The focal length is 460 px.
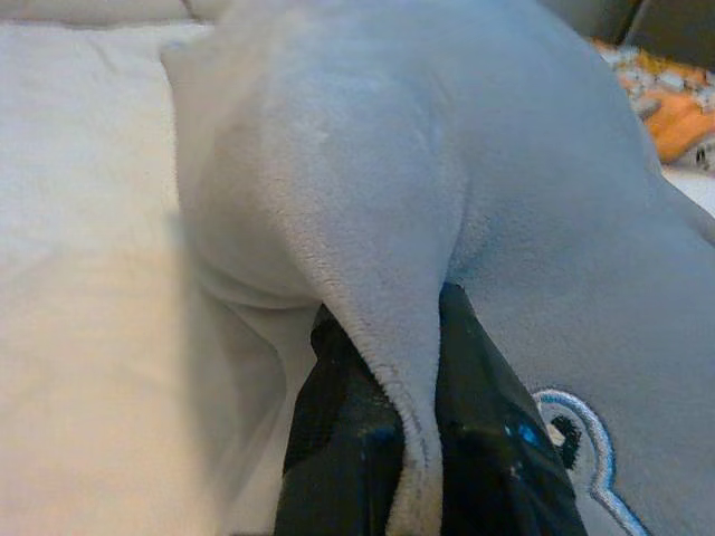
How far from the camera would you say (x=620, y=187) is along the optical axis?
12.5 centimetres

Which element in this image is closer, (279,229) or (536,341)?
(279,229)

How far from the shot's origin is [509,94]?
11.8 centimetres

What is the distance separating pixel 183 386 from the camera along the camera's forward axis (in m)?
0.291

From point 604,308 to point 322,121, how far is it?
2.97 inches

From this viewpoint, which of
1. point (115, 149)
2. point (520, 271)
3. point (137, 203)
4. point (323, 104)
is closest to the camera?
point (323, 104)

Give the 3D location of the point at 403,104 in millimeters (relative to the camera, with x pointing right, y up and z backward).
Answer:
(9, 34, -93)

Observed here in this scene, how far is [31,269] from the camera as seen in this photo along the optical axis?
344 millimetres

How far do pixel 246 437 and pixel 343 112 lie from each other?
0.784ft

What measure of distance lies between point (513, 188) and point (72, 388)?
286mm

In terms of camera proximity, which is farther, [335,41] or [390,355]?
[335,41]

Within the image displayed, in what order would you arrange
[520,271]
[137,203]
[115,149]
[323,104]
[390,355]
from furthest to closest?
[115,149]
[137,203]
[520,271]
[323,104]
[390,355]

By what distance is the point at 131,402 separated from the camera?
0.904 feet

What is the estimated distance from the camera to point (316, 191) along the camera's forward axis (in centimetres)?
7.0

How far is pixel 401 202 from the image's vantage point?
0.246 feet

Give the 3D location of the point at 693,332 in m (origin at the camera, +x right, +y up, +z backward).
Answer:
(0.074, -0.014, -0.101)

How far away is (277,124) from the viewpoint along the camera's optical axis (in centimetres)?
8.0

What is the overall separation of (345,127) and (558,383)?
64mm

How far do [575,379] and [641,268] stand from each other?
0.040m

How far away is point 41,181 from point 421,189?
48.3 cm

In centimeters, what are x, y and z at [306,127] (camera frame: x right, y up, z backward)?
(-0.9, 2.4, -7.7)

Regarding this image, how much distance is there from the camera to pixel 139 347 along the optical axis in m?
0.307
